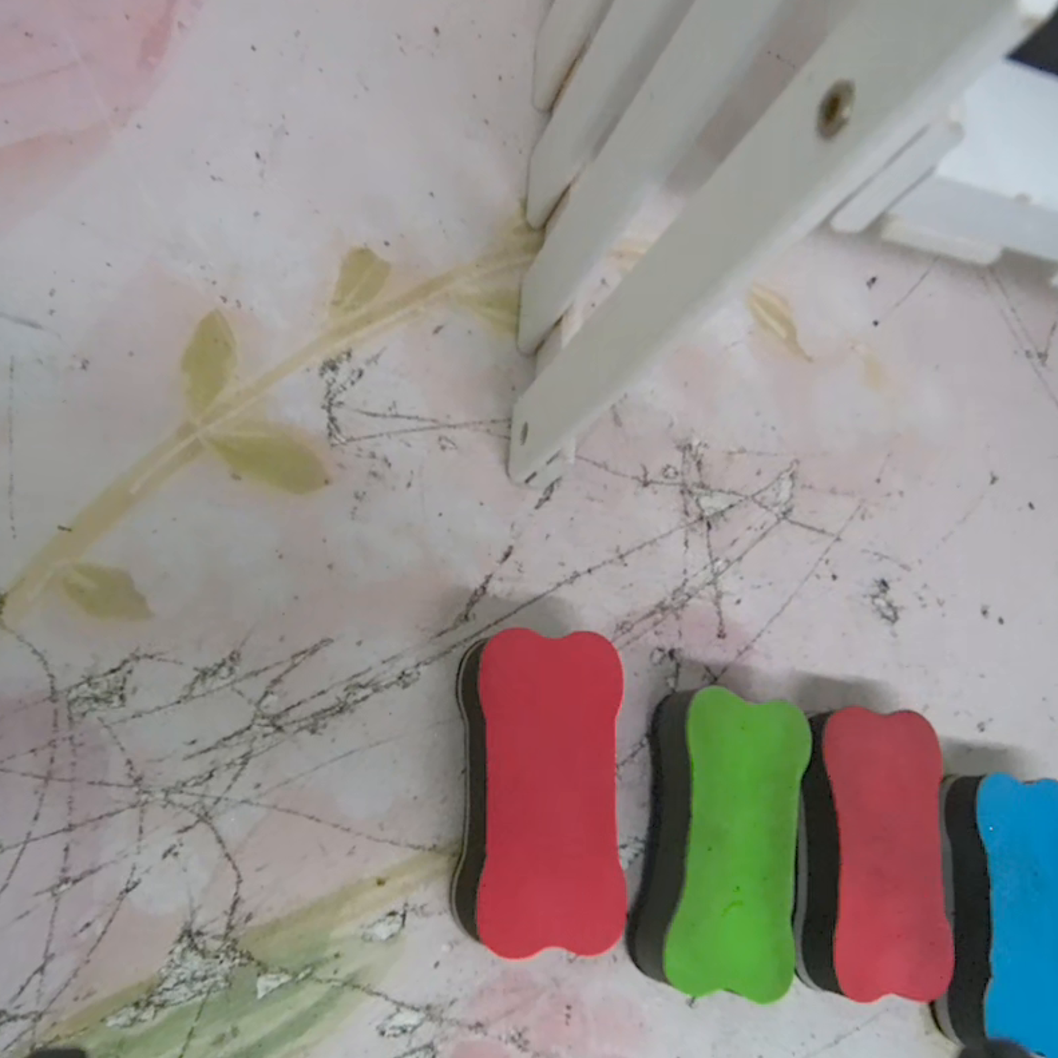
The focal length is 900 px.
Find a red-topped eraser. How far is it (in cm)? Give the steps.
Pixel: (543, 884)
Edges: (468, 793), (615, 793)
Size in the image = 615 − 468 = 147 px
Actual size ≈ 3.6 cm
Depth = focal length × actual size / size in the image = 900 × 3.6 / 147 = 22.0 cm
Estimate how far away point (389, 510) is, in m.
0.235
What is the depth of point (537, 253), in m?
0.261
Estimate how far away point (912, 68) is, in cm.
10.6
